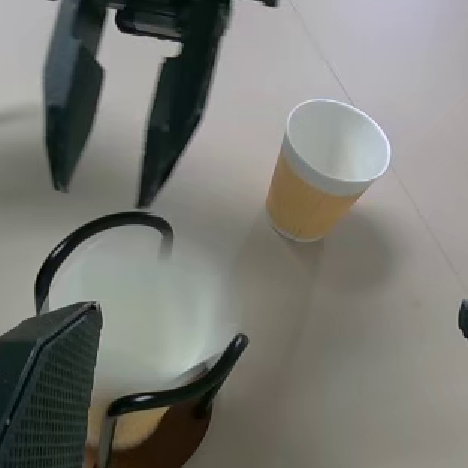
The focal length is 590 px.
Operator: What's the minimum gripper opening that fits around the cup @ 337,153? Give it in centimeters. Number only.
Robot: 6.1
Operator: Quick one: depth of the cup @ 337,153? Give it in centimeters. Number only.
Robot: 40.9
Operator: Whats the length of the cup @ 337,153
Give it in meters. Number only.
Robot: 0.100
